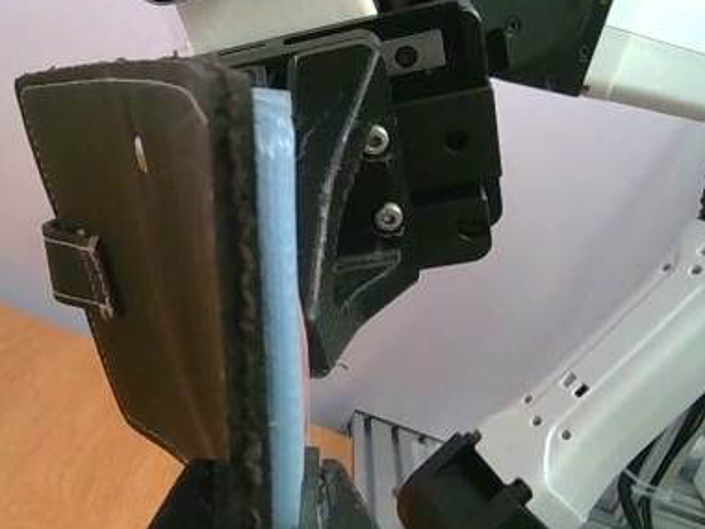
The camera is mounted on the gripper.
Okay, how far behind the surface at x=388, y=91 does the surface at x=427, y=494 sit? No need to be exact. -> 265 mm.
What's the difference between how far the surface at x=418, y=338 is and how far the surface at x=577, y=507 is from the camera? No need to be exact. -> 328 mm.
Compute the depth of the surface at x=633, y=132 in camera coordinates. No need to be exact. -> 678 mm.
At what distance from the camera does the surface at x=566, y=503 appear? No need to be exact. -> 408 mm.
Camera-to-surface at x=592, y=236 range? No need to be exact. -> 708 mm.
